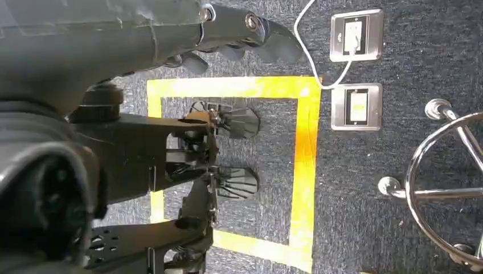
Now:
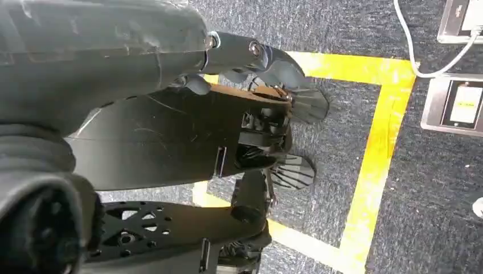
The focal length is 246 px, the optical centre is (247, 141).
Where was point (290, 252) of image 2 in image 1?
[249, 258]
